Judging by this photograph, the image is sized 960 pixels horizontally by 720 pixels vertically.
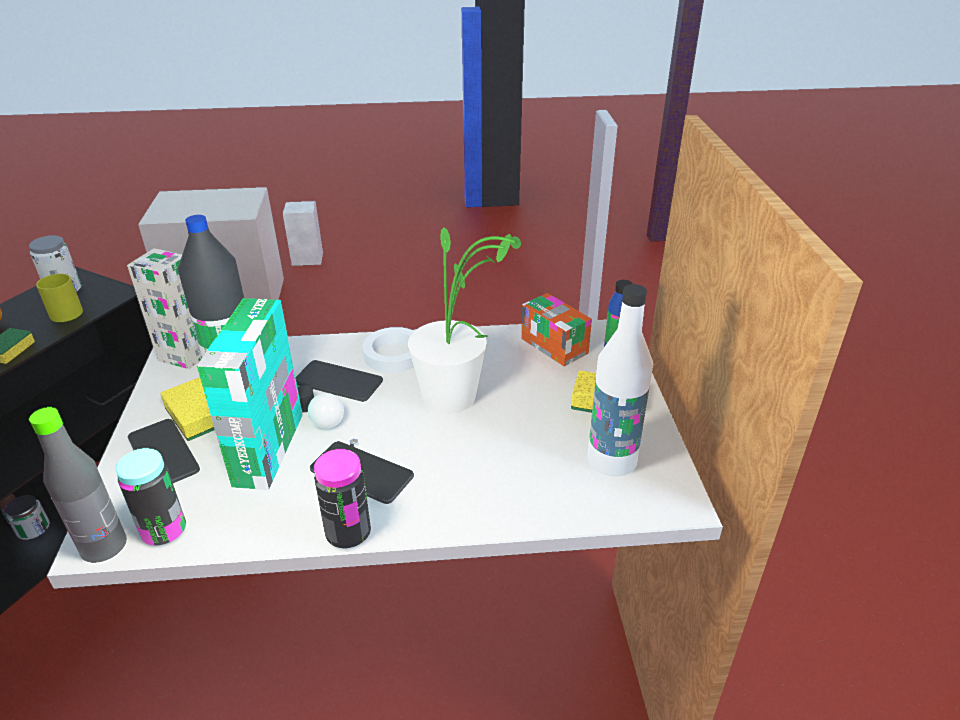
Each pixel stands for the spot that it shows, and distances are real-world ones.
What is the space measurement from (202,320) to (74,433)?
1097mm

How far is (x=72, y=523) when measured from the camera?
37.14 inches

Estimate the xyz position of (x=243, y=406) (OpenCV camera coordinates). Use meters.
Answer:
(-0.318, 0.063, 1.000)

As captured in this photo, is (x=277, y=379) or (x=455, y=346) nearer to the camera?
(x=277, y=379)

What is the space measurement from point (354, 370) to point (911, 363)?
91.89 inches

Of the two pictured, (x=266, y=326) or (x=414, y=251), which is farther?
(x=414, y=251)

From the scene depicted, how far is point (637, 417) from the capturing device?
105.2 cm

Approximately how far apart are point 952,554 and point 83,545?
2140 mm

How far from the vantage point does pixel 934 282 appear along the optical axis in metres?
3.244

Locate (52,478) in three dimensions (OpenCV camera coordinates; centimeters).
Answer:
(-52.0, 14.4, 90.4)

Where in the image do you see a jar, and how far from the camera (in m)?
(150, 496), 0.955 m

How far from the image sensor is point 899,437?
96.03 inches

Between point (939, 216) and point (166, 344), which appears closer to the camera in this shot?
point (166, 344)

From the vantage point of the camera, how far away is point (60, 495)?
91.3cm

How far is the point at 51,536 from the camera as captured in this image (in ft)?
6.934

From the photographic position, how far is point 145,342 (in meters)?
2.174

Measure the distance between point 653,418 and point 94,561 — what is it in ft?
2.779

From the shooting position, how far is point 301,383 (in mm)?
1288
